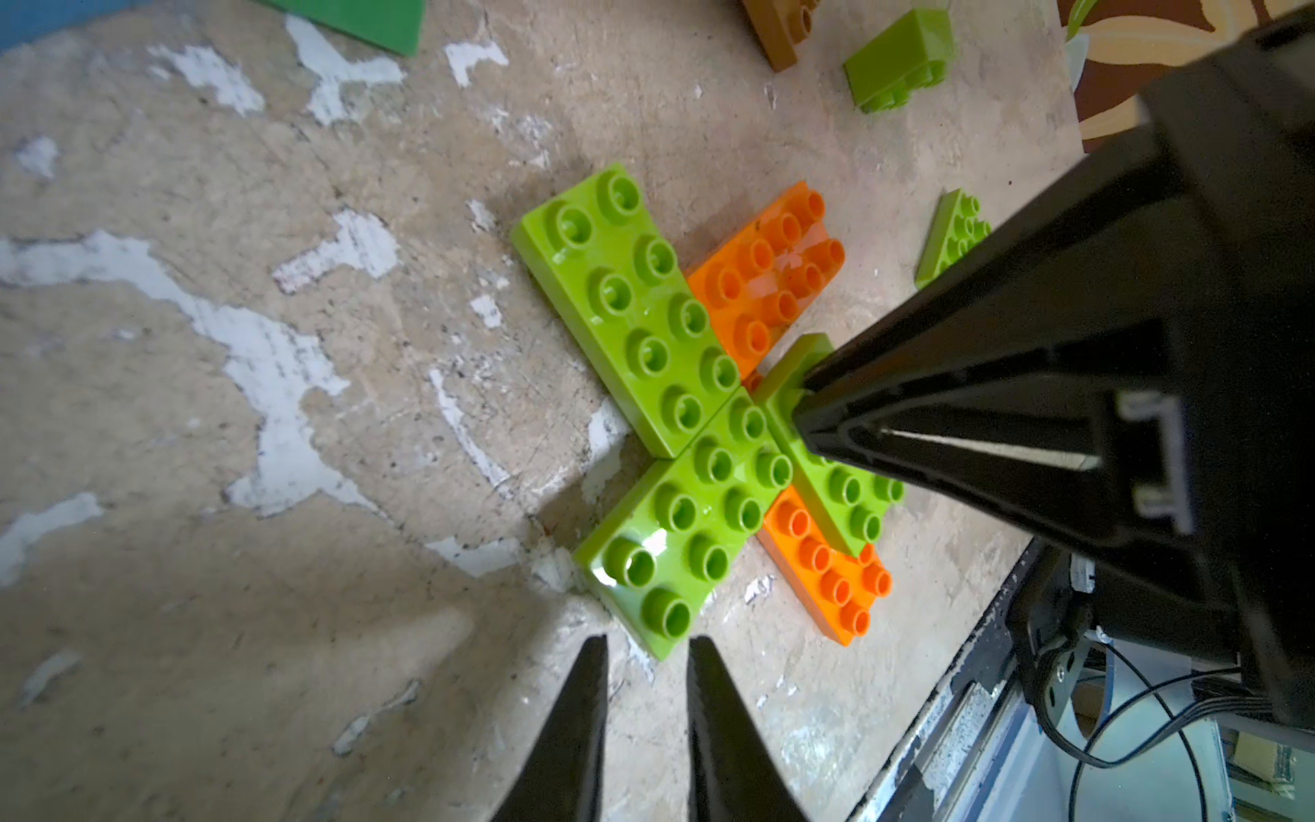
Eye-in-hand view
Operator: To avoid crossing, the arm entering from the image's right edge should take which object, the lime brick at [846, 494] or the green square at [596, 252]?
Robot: the lime brick
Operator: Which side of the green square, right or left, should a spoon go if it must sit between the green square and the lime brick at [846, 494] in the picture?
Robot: right
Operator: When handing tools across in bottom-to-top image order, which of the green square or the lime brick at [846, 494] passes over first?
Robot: the lime brick
